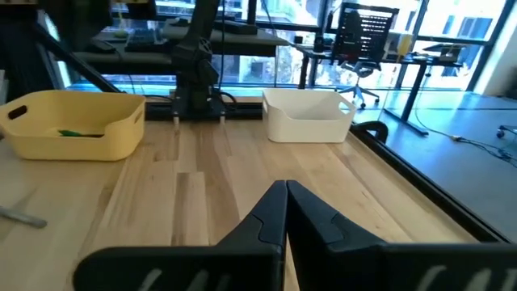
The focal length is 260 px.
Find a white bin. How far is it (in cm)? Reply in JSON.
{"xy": [320, 121], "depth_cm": 55.0}
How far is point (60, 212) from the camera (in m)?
0.334
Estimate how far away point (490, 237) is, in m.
0.351
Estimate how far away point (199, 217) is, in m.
0.353
